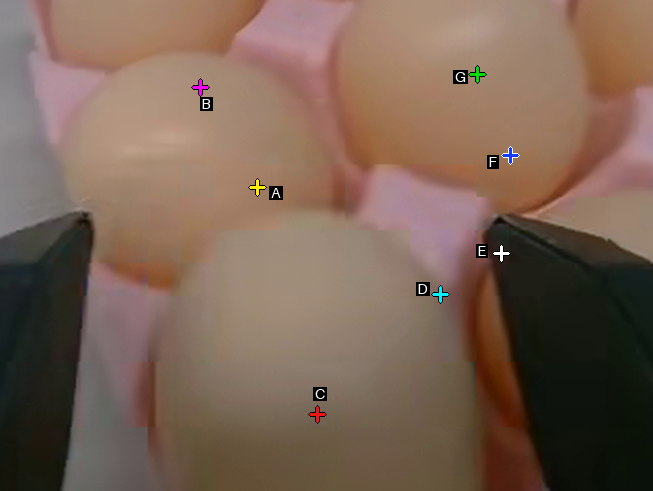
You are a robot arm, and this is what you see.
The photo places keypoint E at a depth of 109 millimetres.
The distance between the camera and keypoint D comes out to 104 millimetres.
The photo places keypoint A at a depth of 111 millimetres.
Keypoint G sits 119 millimetres from the camera.
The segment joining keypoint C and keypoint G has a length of 59 millimetres.
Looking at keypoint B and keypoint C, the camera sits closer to keypoint C.
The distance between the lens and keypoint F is 121 millimetres.
